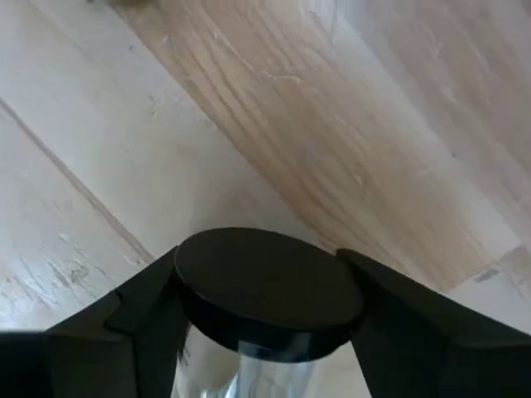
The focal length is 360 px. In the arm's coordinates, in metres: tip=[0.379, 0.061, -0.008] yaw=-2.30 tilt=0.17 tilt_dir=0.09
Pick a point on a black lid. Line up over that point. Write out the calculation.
Black lid: pixel (271, 297)
Going straight down, the gripper lands at: (263, 262)
Error right in the picture ≈ 0.003 m
Error up in the picture ≈ 0.004 m
Picture right, in the arm's axes = (cos(yaw), sin(yaw)) = (cos(-2.30), sin(-2.30)) = (-0.666, -0.746)
Picture up, in the arm's axes = (-sin(yaw), cos(yaw)) = (0.746, -0.666)
Move = error right * picture right + error up * picture up = 0.003 * (-0.666, -0.746) + 0.004 * (0.746, -0.666) = (0.001, -0.005) m
New position = tip + move = (0.379, 0.061) + (0.001, -0.005) = (0.380, 0.056) m
Length of the move = sqrt(0.001^2 + (-0.005)^2) = 0.005 m
Already lined up (within 0.02 m)? 0.005 < 0.02, so yes
